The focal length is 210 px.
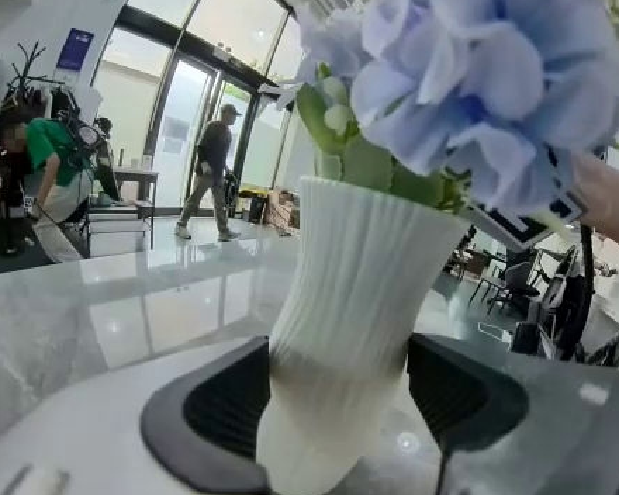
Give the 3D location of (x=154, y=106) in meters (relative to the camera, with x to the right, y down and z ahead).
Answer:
(-2.131, -1.817, 2.198)

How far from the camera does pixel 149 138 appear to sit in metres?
2.36

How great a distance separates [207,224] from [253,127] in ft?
6.36

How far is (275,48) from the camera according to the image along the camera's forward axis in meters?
3.04

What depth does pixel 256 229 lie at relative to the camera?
3612 millimetres

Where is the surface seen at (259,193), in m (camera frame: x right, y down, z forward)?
(-0.960, -1.017, 3.943)

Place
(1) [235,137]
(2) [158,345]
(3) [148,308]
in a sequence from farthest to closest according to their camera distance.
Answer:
(1) [235,137], (3) [148,308], (2) [158,345]

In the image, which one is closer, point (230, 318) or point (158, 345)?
point (158, 345)

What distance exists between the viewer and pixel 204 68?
2437 mm

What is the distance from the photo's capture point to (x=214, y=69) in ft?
8.31

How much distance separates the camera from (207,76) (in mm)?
2547

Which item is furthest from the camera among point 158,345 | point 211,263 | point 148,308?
point 211,263

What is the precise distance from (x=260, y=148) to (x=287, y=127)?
31.25 inches

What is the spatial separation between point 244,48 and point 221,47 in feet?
1.45

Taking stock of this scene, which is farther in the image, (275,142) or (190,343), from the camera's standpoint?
(275,142)

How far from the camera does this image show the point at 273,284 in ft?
1.60

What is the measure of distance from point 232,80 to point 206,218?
233.4cm

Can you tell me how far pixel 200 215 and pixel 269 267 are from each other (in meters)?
3.41

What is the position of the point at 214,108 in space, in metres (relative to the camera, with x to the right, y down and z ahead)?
(-1.553, -2.143, 2.868)

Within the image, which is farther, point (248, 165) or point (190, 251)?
point (248, 165)

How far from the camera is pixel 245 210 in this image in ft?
12.86

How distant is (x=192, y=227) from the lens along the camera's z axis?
290.0 cm

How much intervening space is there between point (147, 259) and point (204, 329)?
0.26 m
